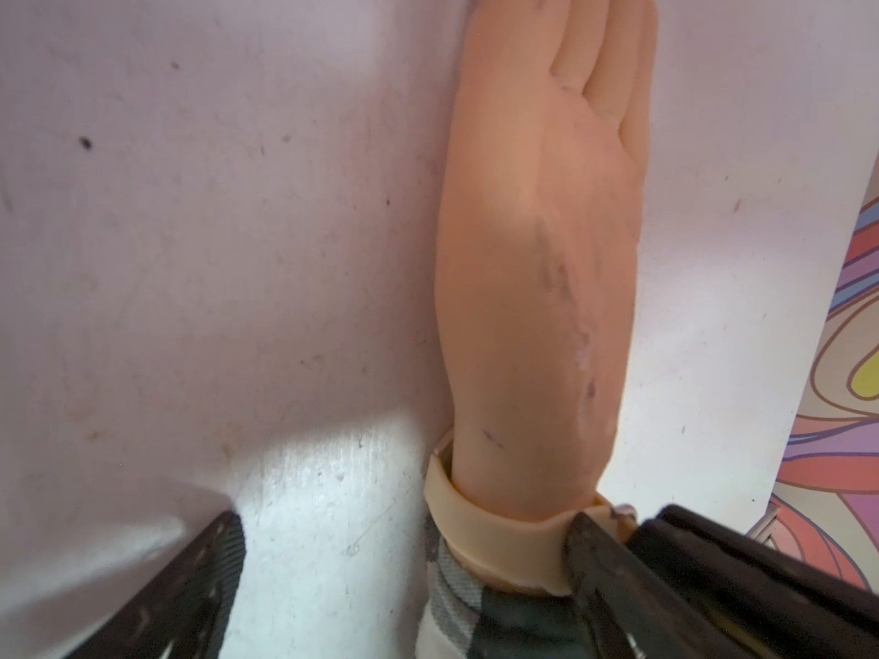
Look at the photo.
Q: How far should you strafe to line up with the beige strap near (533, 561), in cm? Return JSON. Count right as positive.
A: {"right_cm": 3.7}
